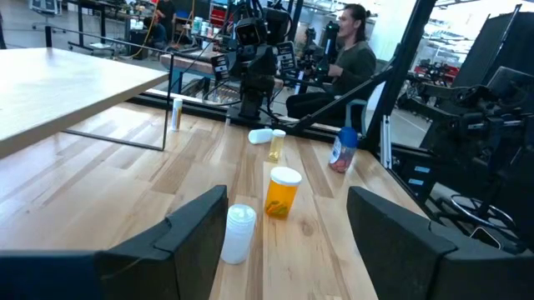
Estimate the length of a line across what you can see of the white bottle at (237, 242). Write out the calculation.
Actual size ~ 6.9 cm
Edges: (234, 263), (243, 205)
Size in pixels = sqrt((243 - 234)**2 + (263 - 205)**2) = 59 px
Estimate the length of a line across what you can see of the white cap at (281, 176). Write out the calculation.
Actual size ~ 4.3 cm
Edges: (270, 176), (300, 176)
Size in pixels = 300 - 270 = 30 px
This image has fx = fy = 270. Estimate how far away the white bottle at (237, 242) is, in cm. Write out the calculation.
Distance = focal length * actual size / size in pixels = 270 * 6.9 / 59 = 31.6 cm
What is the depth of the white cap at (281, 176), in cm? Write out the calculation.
Distance = focal length * actual size / size in pixels = 270 * 4.3 / 30 = 38.7 cm
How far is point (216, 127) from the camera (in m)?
0.70
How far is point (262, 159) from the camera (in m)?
0.58
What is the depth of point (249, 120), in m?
0.75
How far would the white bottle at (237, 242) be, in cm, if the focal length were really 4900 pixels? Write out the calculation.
Distance = focal length * actual size / size in pixels = 4900 * 6.9 / 59 = 573.1 cm
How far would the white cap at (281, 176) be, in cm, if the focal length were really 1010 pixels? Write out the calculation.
Distance = focal length * actual size / size in pixels = 1010 * 4.3 / 30 = 144.8 cm
